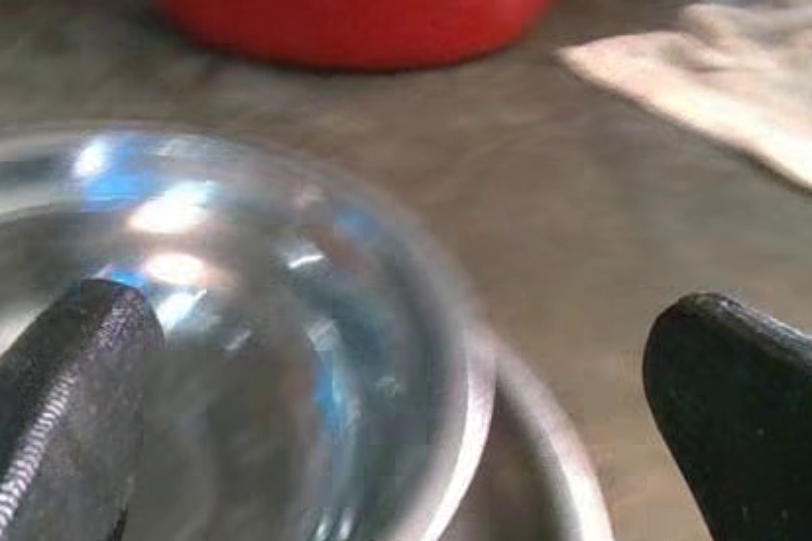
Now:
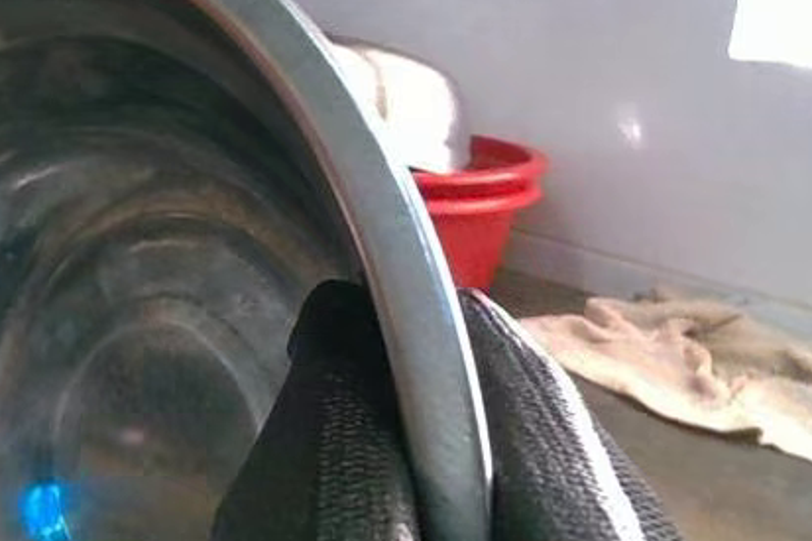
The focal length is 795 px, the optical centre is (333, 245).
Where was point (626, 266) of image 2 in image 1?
out of view
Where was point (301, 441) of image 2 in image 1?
on the gripper
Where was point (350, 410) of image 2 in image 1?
on the gripper
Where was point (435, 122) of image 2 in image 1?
out of view
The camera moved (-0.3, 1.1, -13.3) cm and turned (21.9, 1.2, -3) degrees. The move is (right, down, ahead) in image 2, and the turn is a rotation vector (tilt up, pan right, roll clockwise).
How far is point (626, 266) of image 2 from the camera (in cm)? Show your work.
Match in image 1: out of view, so can't triangulate
Estimated depth ≈ 61.8 cm
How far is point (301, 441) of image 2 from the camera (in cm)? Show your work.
Match in image 1: it moves with the camera, so can't triangulate
Estimated depth ≈ 6.3 cm
